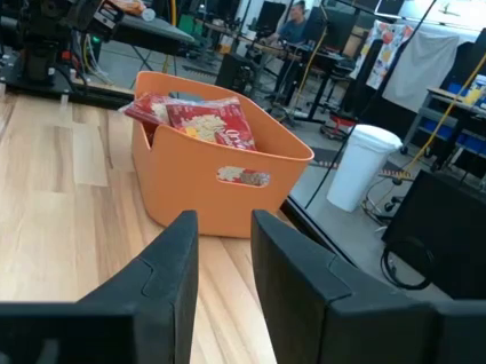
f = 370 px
the basket near (178, 165) forward distance from tips along the gripper's pointing direction - 25 cm
the basket near (178, 165) left or right of hand - left
